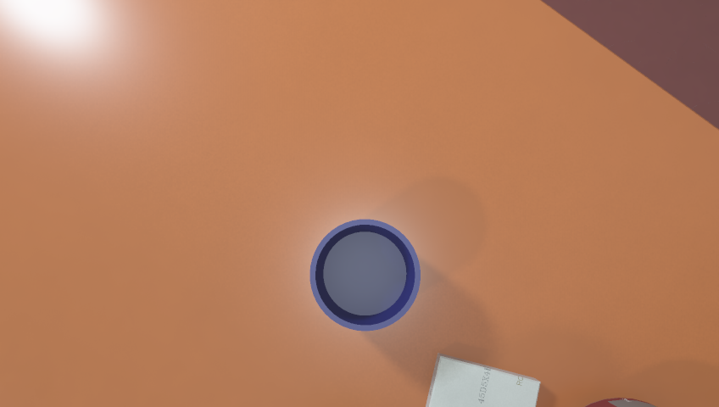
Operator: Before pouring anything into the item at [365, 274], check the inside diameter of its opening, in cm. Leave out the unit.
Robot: 4.7
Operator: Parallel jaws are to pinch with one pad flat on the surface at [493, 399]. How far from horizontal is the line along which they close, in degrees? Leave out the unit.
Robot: 90
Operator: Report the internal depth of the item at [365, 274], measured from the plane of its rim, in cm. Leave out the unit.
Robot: 3.1
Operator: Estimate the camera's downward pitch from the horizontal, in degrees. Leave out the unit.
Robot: 83
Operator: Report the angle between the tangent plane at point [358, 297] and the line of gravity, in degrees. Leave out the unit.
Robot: 90
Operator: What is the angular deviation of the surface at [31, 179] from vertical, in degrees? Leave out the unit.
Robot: 90
